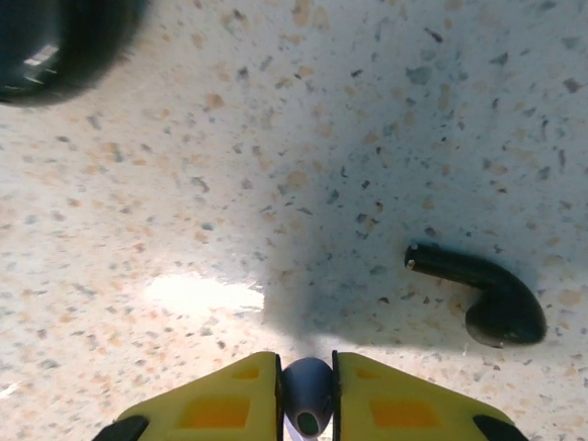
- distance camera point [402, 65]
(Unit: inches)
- 3.0 inches
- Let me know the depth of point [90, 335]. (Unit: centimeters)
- 11.9 centimeters
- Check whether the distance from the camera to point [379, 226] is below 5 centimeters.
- no
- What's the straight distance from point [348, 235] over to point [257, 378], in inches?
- 1.4 inches
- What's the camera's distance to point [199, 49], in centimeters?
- 8.3 centimeters
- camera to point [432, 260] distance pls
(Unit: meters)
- 0.085 meters
